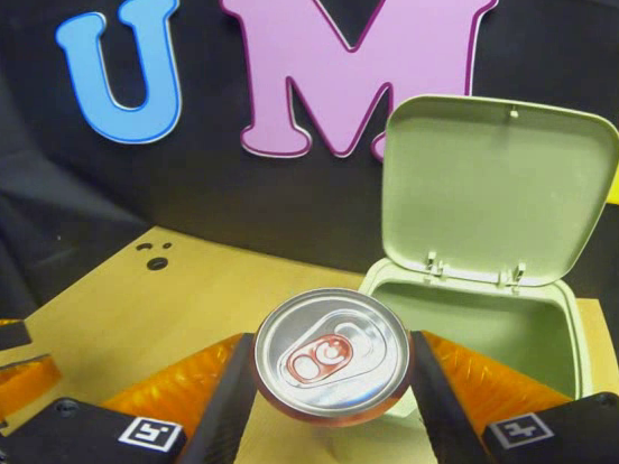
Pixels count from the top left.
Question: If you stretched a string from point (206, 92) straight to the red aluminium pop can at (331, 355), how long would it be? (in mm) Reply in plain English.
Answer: Approximately 483 mm.

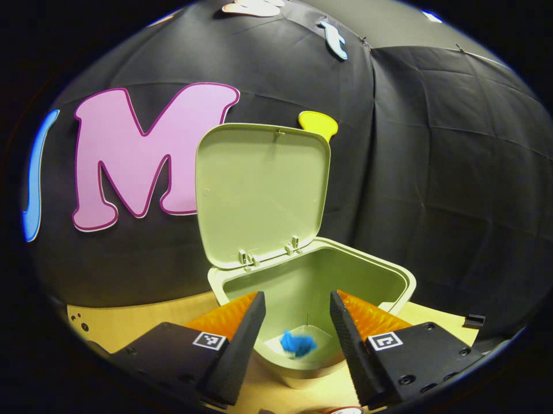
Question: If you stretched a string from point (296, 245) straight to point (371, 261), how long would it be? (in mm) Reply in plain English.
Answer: Approximately 111 mm.

